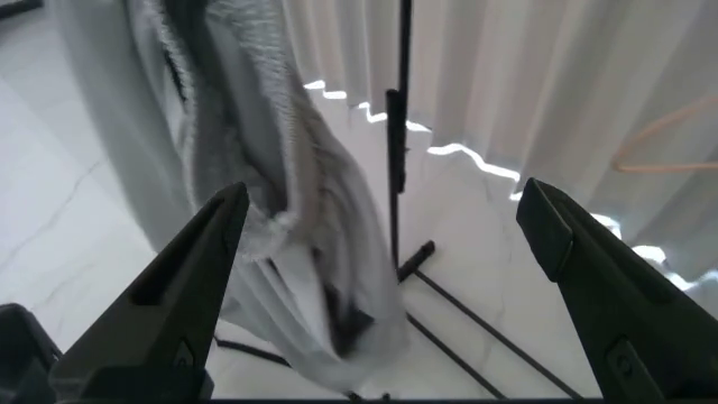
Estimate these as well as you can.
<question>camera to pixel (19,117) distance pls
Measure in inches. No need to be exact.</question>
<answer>89 in</answer>
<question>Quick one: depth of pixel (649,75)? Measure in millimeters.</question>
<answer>927 mm</answer>
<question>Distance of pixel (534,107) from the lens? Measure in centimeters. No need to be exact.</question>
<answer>122 cm</answer>
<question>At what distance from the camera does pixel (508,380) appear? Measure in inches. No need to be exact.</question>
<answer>40 in</answer>
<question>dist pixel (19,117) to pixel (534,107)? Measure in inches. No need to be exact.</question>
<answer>114 in</answer>
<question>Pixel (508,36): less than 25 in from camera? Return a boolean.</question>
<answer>False</answer>
